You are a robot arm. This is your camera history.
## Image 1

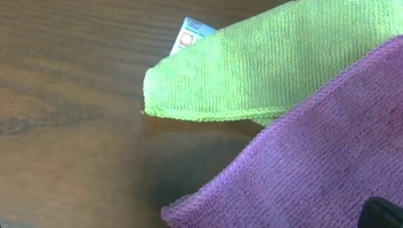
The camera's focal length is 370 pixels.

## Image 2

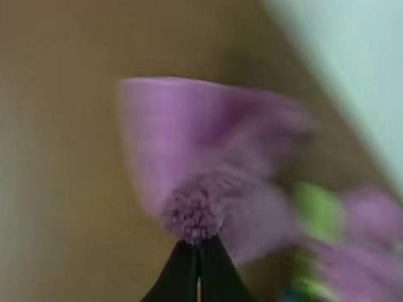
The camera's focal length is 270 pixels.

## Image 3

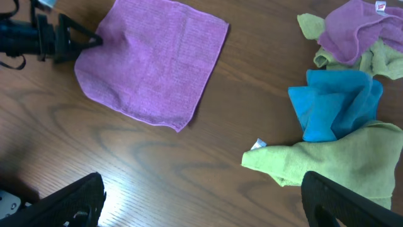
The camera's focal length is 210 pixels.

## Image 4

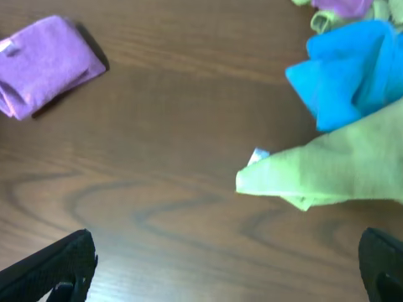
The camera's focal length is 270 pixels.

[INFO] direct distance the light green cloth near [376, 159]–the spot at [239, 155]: 16.5 centimeters.
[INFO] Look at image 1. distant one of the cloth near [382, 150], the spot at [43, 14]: The spot at [43, 14].
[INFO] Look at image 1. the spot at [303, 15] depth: 18.9 centimeters.
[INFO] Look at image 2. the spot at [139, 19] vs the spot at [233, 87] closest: The spot at [139, 19].
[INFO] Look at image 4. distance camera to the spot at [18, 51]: 41.2 centimeters.
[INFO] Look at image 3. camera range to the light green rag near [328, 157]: 36.0 centimeters.
